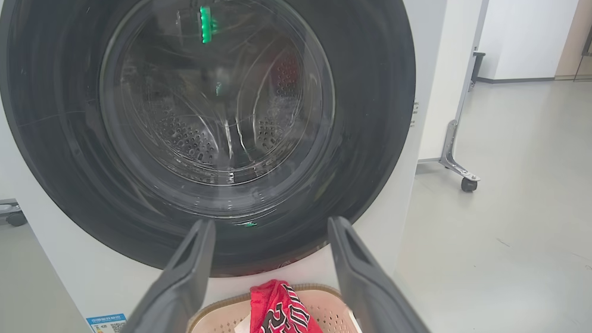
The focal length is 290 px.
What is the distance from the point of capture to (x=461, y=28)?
98.4 cm

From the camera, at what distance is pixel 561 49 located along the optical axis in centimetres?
267.0

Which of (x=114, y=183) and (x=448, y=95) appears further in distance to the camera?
(x=448, y=95)

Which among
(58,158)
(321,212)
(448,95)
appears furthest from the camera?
(448,95)

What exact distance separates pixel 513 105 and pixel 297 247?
236.4cm

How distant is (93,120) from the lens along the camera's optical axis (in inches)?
12.95

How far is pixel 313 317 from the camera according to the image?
19.35 inches

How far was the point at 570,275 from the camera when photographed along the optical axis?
73.7 cm

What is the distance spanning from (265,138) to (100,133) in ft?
0.721

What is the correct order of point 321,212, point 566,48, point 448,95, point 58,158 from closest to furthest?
point 58,158
point 321,212
point 448,95
point 566,48

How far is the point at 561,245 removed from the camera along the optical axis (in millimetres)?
840

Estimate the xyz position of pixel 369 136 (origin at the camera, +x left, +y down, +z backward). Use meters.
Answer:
(-0.094, -0.037, -0.384)

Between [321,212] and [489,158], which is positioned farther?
[489,158]

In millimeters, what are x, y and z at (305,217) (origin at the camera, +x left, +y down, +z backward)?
(-15, 74, -413)

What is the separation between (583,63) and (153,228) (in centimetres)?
375.4

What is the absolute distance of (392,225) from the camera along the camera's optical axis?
1.672 ft

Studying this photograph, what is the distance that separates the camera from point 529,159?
1351 mm

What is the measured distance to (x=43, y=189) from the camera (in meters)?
0.307

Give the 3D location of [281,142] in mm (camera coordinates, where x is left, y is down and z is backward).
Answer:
(21, -34, -435)

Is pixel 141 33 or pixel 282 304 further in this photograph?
pixel 282 304

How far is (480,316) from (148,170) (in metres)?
0.715

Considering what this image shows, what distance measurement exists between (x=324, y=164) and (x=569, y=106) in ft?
8.291

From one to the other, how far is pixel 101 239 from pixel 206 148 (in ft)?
0.616
